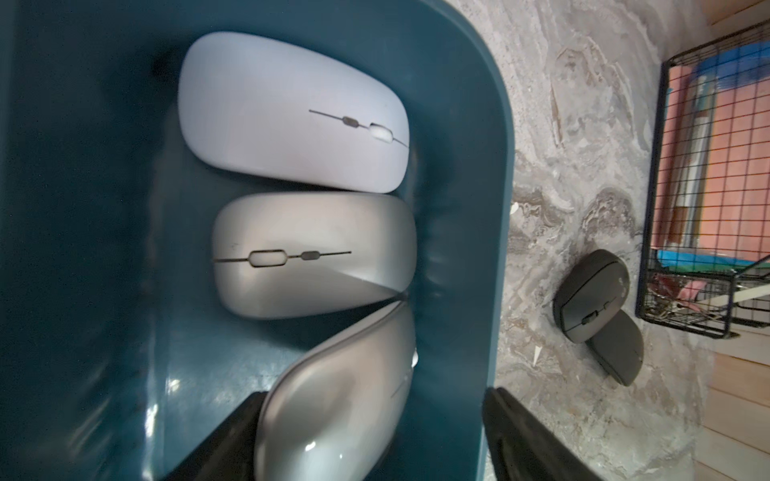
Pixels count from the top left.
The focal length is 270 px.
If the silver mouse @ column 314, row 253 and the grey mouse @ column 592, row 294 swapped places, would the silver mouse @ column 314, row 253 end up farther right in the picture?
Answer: Yes
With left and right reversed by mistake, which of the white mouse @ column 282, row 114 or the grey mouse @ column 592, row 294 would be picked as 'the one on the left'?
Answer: The grey mouse
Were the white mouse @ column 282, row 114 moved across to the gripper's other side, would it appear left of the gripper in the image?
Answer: No
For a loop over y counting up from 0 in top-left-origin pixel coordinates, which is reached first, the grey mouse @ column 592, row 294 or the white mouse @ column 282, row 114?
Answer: The white mouse
